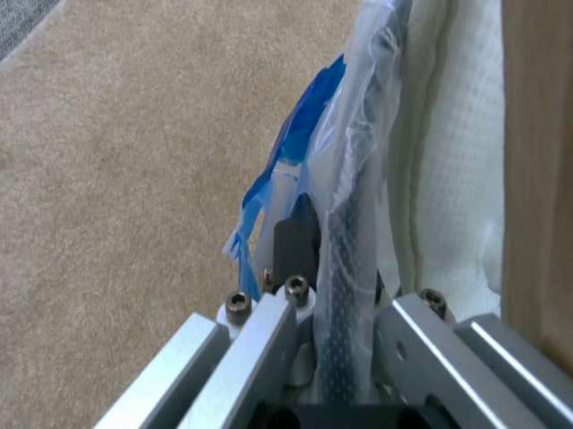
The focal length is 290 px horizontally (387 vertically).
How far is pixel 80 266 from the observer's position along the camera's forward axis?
0.336 metres

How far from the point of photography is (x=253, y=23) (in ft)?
1.658

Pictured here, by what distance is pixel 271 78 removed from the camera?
19.07 inches

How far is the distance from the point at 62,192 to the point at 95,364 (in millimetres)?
162

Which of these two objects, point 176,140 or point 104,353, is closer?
point 104,353

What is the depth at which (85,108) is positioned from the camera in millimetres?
389

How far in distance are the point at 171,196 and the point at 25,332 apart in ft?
0.611

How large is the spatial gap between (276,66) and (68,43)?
0.305 meters

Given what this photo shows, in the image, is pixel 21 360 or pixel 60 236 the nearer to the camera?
pixel 21 360

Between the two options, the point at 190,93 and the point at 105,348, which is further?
the point at 190,93

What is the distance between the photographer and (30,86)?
0.380 m

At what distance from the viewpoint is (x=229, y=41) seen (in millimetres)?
481

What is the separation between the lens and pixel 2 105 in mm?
365

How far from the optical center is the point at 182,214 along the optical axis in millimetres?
384

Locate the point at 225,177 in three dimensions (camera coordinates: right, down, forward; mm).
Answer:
(-89, -42, 415)

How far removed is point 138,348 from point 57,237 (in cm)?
13.9

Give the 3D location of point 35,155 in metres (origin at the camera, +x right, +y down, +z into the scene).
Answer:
(-0.314, -0.058, 0.357)

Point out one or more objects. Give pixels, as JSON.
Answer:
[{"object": "trash bin", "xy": [358, 197]}]
